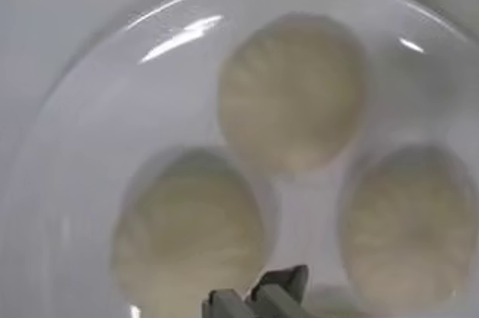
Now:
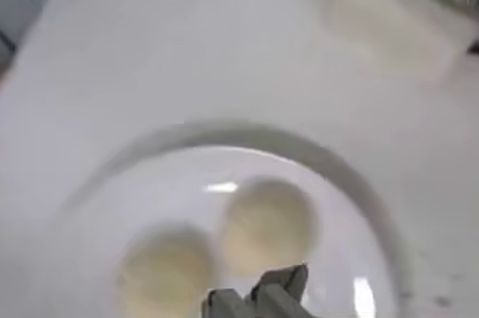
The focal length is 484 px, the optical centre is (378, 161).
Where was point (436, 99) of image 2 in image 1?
out of view
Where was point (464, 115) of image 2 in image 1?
out of view
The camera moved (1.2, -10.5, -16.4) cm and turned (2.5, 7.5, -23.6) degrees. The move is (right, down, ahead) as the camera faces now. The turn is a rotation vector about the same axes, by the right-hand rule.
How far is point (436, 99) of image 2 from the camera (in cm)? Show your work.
In image 1: out of view, so can't triangulate
Depth by eye ≈ 47.1 cm
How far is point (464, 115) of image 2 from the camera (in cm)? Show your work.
In image 1: out of view, so can't triangulate
Depth by eye ≈ 47.8 cm
